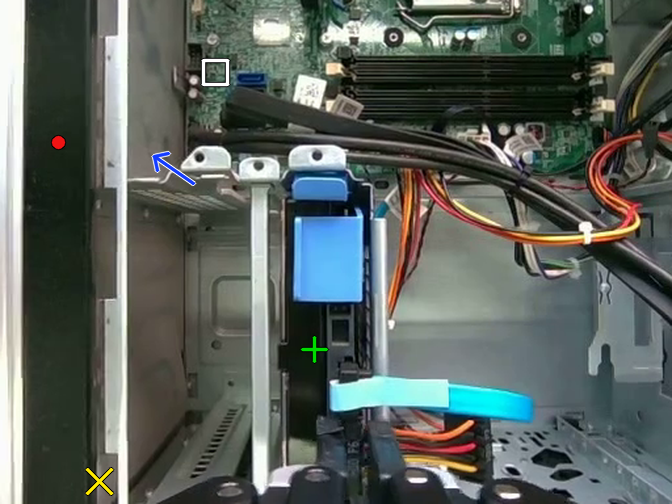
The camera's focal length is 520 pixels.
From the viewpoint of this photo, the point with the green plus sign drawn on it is 16 cm away.
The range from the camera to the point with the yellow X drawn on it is 15 cm.
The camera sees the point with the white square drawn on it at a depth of 30 cm.
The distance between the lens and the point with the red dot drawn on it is 14 cm.
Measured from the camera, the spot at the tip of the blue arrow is 24 cm away.
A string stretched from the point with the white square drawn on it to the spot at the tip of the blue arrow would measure 9 cm.
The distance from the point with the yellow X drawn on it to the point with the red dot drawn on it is 10 cm.
